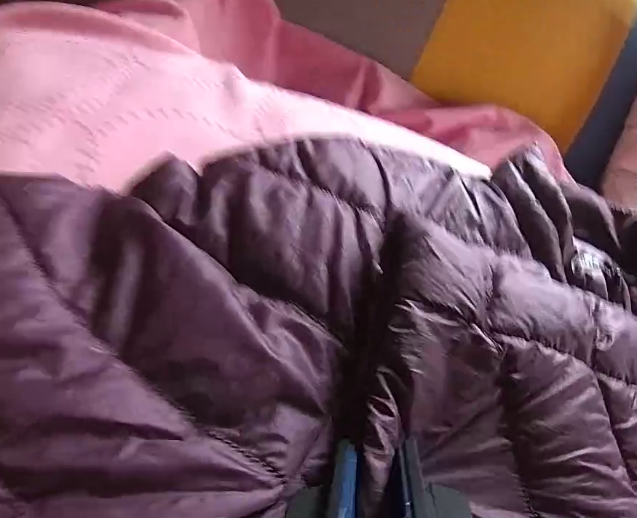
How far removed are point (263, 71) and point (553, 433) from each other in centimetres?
74.5

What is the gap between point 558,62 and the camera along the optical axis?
2.562 feet

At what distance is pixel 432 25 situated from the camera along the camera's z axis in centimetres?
76.4

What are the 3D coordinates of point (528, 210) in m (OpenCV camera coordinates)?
(0.114, -0.031, 0.231)

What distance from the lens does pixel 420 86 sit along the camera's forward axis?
0.829m

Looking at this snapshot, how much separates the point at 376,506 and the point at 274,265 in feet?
0.269

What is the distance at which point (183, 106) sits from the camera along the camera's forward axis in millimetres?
257

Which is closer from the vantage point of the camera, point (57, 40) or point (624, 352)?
point (624, 352)

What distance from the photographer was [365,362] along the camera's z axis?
13.8 cm

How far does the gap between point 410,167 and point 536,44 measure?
0.773 meters

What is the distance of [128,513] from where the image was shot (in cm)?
8.7

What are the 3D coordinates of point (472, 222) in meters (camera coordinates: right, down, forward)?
(0.075, -0.020, 0.214)

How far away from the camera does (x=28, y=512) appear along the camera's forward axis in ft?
0.255

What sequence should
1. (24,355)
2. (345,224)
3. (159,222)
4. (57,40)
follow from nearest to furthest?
(24,355) < (159,222) < (345,224) < (57,40)

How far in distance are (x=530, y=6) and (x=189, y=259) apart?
2.957 feet

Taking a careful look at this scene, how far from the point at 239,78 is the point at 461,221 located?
19.6cm

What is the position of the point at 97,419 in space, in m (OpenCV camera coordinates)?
(-0.056, 0.037, 0.098)

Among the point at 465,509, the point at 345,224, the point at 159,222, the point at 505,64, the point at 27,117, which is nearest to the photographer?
the point at 465,509

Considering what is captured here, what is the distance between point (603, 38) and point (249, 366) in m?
1.014

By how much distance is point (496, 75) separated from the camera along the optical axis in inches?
31.83

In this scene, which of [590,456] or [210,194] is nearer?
[590,456]

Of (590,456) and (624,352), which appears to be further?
(624,352)

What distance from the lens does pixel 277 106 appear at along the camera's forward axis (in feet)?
0.956
